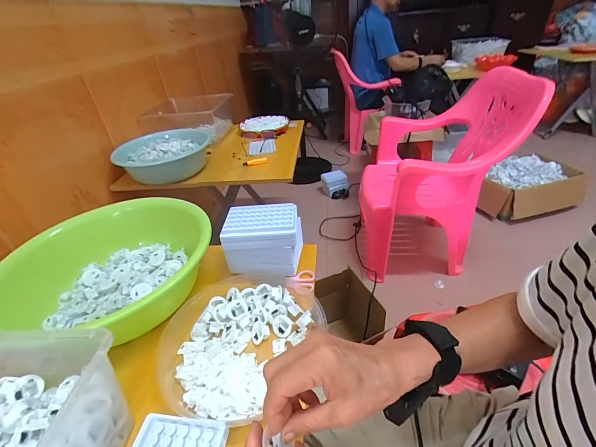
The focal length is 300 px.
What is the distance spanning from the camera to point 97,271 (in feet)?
1.848

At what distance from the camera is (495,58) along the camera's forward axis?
6.677 ft

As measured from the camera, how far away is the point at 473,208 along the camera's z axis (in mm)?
1135

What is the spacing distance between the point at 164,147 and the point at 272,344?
740 mm

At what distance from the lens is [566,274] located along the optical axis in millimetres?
256

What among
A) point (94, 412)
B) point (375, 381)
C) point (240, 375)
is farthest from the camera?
point (240, 375)

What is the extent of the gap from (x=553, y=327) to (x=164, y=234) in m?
0.638

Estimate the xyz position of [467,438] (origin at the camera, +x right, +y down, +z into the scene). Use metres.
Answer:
(0.205, 0.261, 0.366)

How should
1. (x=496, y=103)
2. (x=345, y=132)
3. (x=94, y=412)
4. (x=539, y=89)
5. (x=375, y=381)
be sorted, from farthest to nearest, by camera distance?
(x=345, y=132) > (x=496, y=103) > (x=539, y=89) > (x=94, y=412) > (x=375, y=381)

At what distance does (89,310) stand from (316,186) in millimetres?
1456

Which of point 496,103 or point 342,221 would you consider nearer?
point 496,103

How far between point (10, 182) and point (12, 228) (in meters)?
0.103

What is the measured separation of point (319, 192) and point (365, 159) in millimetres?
539

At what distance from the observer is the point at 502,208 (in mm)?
1407

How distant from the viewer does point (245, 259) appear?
1.787 ft

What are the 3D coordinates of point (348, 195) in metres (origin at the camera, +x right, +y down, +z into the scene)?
(0.287, -0.161, 1.727)

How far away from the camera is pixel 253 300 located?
50.1cm

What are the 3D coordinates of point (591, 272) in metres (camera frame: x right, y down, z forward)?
(0.231, 0.039, 0.238)

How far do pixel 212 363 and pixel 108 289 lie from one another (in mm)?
260

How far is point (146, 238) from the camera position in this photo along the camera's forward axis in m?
0.634

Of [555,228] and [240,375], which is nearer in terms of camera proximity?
[240,375]

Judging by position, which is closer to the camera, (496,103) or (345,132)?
(496,103)

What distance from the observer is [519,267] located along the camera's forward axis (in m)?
1.346
